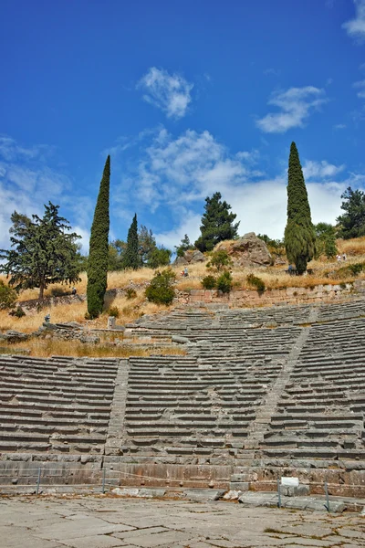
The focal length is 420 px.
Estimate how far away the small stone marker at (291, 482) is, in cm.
878.9
